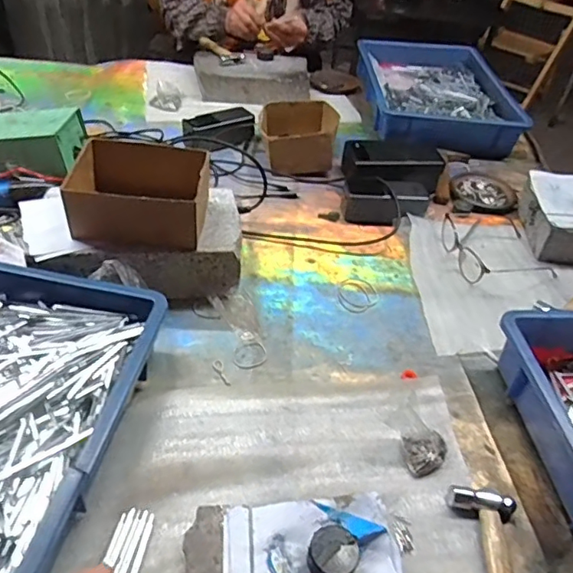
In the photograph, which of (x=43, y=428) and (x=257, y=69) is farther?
(x=257, y=69)

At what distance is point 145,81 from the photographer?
1.10 metres

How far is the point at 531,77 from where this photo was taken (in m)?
2.10

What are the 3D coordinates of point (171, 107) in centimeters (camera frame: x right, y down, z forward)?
(-22.5, -35.1, 104.1)

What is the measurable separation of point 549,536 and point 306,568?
0.776 feet

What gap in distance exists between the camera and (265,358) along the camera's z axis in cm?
61.5

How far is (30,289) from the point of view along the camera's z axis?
586 mm

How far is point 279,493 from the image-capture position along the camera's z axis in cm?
49.3

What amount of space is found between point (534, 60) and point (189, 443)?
212.8 cm

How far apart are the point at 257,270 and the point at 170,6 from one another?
856 mm

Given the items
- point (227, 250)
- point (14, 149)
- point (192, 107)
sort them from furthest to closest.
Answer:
point (192, 107)
point (14, 149)
point (227, 250)

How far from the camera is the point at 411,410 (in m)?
0.52

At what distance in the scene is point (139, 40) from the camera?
5.934 ft

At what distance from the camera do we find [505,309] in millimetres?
686

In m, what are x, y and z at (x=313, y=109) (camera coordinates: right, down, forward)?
(0.049, -0.318, 0.957)

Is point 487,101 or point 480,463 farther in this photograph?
point 487,101

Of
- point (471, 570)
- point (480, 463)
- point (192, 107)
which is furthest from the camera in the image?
point (192, 107)

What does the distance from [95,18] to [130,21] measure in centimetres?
13.1

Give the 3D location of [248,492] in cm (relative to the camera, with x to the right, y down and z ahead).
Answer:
(-3.5, 19.0, 49.4)

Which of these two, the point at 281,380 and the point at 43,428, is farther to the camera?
the point at 281,380

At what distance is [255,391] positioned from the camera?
56.9cm

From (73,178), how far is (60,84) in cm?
59.8

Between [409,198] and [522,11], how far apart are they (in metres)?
1.87
